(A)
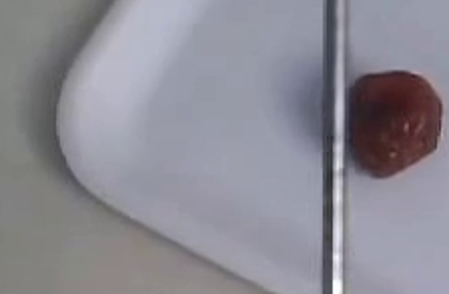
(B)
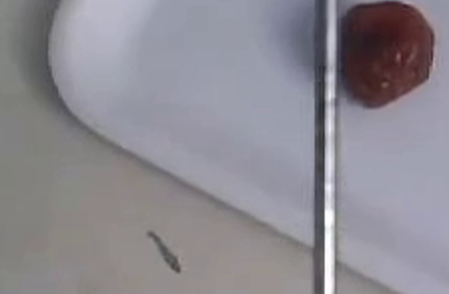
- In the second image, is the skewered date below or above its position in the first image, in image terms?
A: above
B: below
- A
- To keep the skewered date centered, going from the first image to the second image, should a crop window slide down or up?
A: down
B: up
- B
